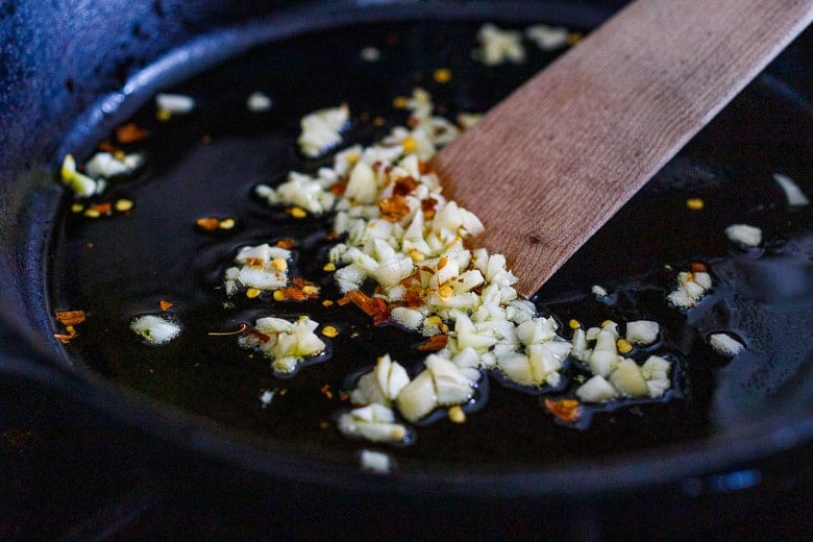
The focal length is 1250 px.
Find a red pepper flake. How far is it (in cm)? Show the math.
Location: (368, 305)
Edges: (345, 294), (389, 316)
Span in pixels = √((389 − 345)² + (316 − 294)²) = 49 px
Actual span ≈ 1.2 cm
Depth = focal length × actual span / span in pixels = 1250 × 1.2 / 49 = 30.6 cm
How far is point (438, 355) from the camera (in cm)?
29.4
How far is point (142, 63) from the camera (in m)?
0.40
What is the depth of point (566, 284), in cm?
31.8
